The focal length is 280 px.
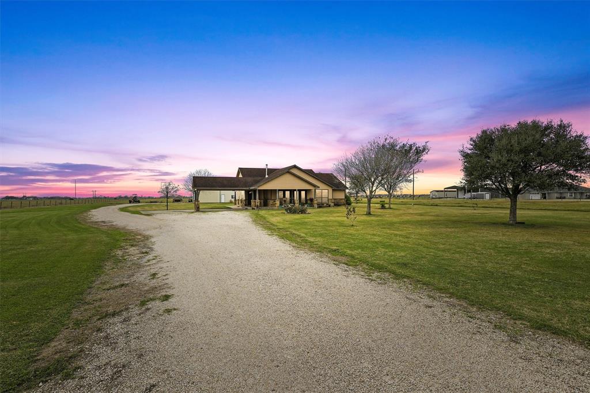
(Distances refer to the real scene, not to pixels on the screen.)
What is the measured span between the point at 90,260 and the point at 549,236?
2041cm

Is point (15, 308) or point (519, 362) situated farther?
point (15, 308)

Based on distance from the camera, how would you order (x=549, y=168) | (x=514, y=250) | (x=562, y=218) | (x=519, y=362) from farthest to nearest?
(x=562, y=218)
(x=549, y=168)
(x=514, y=250)
(x=519, y=362)

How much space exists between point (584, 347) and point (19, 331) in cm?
863

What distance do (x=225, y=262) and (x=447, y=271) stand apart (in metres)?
6.70

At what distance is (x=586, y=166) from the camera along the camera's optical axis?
18.0 m

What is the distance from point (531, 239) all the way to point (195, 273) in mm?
15121

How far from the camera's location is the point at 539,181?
1772 cm

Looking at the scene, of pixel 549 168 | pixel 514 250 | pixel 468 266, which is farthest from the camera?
pixel 549 168

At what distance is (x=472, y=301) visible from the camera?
568cm

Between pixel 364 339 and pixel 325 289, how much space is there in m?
2.31

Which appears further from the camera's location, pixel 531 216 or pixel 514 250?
pixel 531 216

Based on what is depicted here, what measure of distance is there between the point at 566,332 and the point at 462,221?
19.5m

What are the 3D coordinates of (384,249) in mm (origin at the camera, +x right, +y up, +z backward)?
(3464, -2061, -10852)

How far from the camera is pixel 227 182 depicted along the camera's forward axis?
42906mm

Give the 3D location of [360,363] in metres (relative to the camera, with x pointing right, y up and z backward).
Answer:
(0.84, -2.12, -3.56)

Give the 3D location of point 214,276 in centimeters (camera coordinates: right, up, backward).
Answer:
(-217, -217, -756)

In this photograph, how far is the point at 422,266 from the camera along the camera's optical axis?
8453 mm

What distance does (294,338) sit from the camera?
13.8 ft

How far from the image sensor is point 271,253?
34.1 feet

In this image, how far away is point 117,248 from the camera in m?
11.8

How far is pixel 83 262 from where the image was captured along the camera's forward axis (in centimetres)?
928
